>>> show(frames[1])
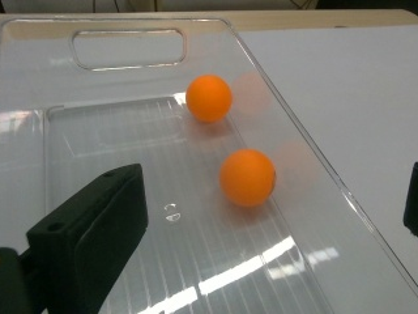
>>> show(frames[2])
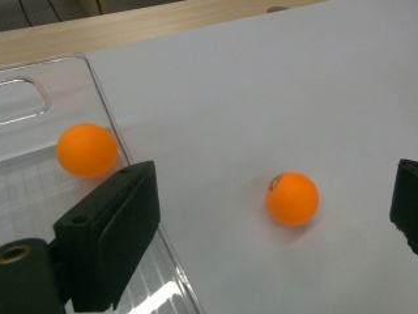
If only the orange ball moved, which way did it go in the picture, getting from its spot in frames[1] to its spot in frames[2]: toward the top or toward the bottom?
Toward the bottom.
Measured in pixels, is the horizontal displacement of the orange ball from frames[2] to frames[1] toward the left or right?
Left.
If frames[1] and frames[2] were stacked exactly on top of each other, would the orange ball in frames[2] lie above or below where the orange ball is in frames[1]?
Below.
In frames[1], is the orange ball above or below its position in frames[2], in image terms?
Above.
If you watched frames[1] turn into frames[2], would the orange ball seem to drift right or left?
Right.
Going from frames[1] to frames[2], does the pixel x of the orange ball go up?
Yes.
